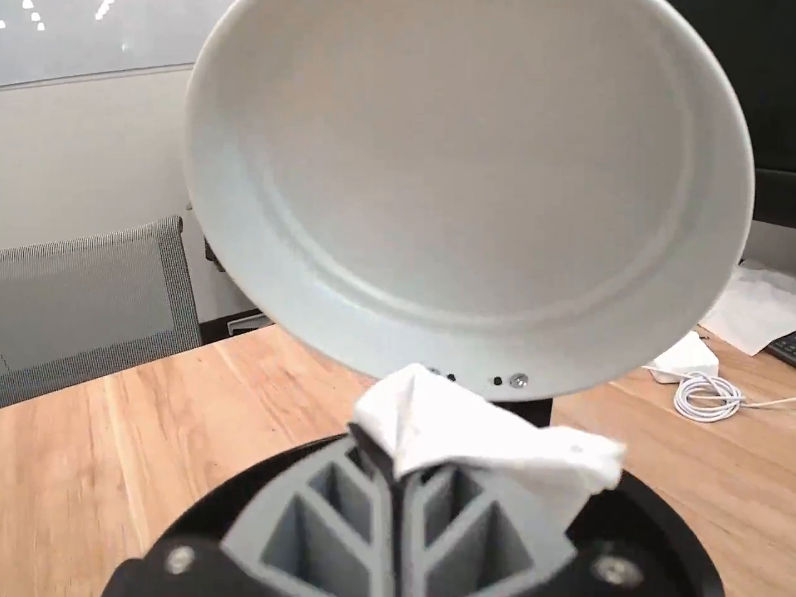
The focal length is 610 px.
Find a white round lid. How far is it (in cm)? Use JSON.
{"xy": [469, 160], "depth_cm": 20.3}
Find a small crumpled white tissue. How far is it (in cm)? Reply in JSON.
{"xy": [469, 431], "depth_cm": 12.2}
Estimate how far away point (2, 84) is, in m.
2.089
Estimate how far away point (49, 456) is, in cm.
65.4
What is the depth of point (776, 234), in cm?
96.5
